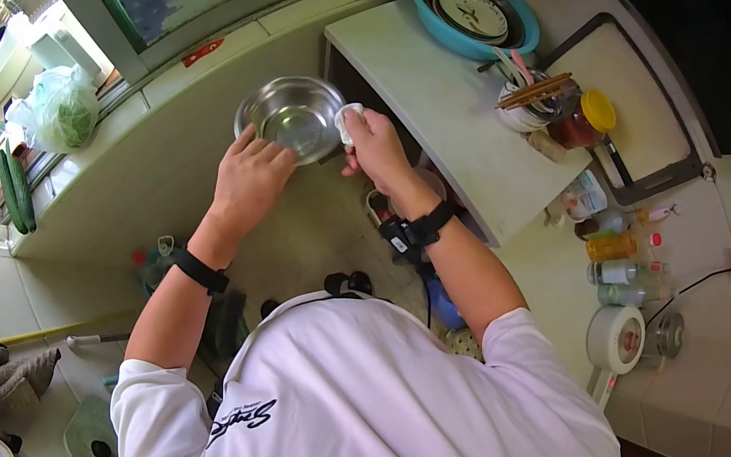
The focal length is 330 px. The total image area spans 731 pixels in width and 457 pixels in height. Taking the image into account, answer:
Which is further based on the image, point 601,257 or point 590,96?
point 601,257

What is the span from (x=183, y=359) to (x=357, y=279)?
42.25 inches

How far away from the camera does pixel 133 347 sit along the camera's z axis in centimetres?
28.9

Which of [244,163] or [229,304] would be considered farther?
[229,304]

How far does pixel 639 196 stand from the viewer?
2.027 feet

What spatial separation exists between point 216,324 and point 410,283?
83.2 cm

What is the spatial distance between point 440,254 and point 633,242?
66.9cm

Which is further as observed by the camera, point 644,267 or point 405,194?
point 644,267

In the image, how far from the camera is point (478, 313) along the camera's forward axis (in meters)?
0.396

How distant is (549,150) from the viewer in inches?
25.66

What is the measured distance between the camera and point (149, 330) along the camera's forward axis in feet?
0.963

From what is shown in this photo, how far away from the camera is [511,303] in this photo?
1.259ft

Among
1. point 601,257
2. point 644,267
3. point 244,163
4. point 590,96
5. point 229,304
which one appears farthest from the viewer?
point 229,304

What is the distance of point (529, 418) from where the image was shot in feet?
0.723

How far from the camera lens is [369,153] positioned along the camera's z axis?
1.360ft

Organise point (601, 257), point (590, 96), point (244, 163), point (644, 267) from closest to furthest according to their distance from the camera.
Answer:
point (244, 163)
point (590, 96)
point (644, 267)
point (601, 257)

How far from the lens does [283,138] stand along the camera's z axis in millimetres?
485

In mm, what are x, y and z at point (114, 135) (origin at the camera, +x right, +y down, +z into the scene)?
(-516, -211, 526)

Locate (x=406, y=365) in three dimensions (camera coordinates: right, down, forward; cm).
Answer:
(4.0, 13.1, 29.7)

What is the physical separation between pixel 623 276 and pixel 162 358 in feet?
3.206

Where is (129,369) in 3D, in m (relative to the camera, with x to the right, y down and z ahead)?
(-0.254, 0.145, 0.266)

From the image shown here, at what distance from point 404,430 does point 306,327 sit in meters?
0.187

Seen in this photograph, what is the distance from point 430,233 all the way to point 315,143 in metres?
0.216
